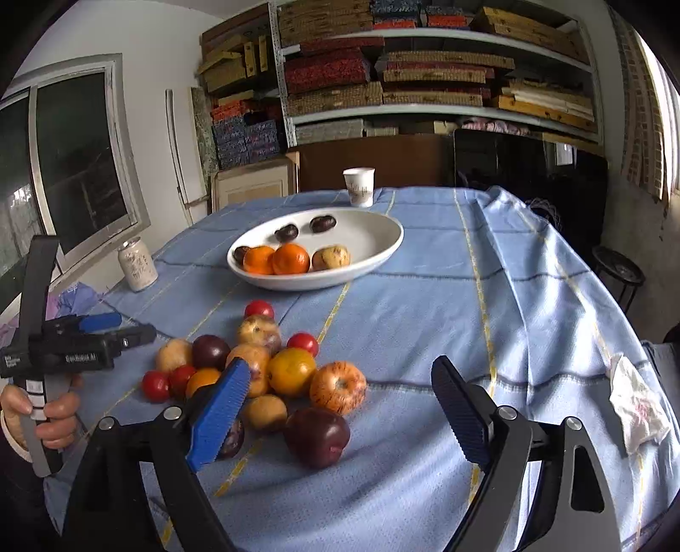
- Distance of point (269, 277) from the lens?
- 27.8 centimeters.
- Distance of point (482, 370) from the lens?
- 18.6 centimeters.
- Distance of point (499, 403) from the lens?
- 15.3 centimeters.
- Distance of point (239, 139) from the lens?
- 146.6 centimeters.
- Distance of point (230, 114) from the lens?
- 138.7 centimeters.
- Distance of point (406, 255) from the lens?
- 36.7 centimeters.
